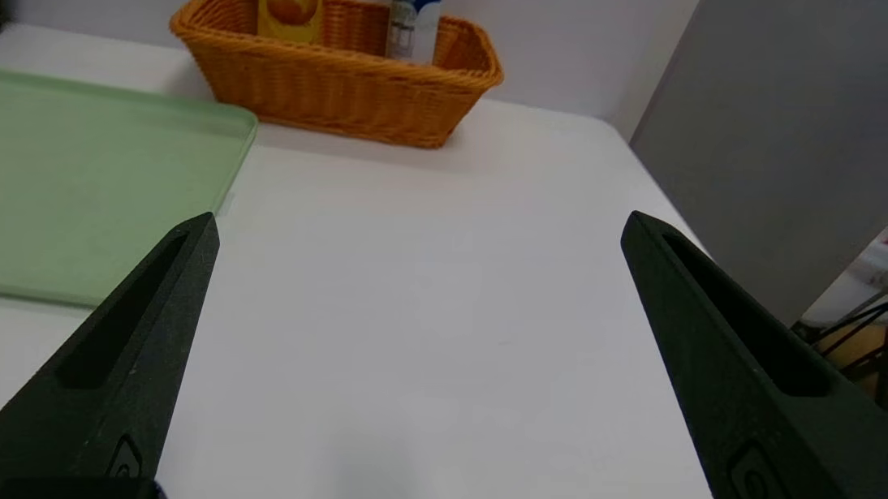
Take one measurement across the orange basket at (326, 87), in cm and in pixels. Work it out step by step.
Physical size ≈ 25.8 cm
Opposite edges: (178, 37), (485, 91)
Size in pixels = sqrt((485 - 178)^2 + (91 - 37)^2) = 312 px
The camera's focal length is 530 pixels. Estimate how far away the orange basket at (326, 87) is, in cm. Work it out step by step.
Distance from the camera = focal length * physical size / size in pixels = 530 * 25.8 / 312 = 43.8 cm
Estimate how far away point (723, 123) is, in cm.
69.8
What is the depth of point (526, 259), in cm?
39.9
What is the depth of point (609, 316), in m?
0.36
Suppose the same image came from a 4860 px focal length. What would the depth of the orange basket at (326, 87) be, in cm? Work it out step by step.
Distance from the camera = focal length * physical size / size in pixels = 4860 * 25.8 / 312 = 401.9 cm
